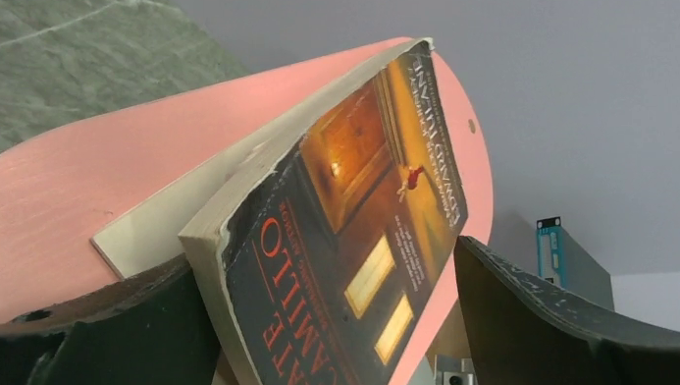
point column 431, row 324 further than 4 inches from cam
Yep.

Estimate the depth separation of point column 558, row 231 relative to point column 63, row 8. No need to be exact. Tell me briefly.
Something like 9 inches.

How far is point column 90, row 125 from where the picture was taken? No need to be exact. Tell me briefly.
Around 5 inches.

